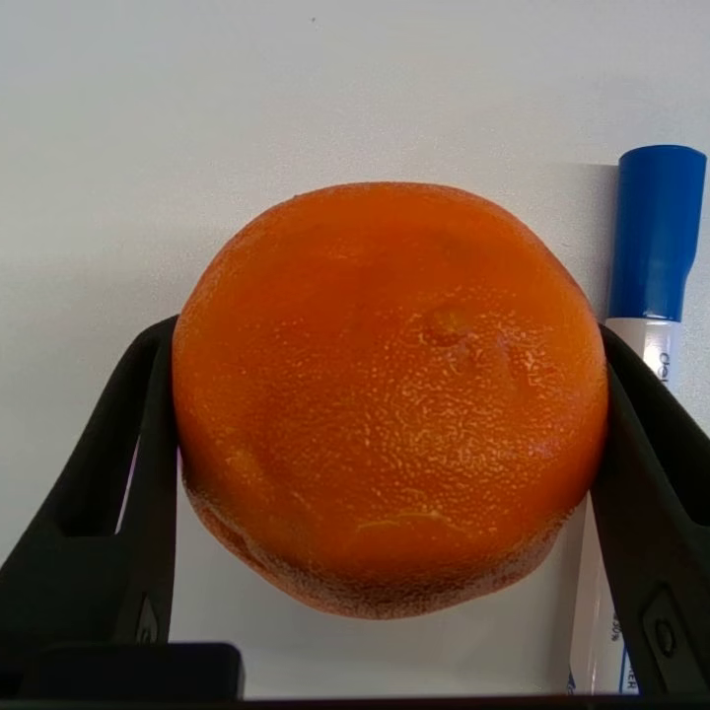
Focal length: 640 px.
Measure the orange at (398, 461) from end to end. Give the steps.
True size ≈ 6.5 cm
Edges: (366, 184), (417, 614)
Size in the image = √((417 − 366)² + (614 − 184)²) = 433 px
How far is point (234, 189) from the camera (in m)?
0.165
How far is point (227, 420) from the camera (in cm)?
8.8
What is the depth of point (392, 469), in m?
0.081
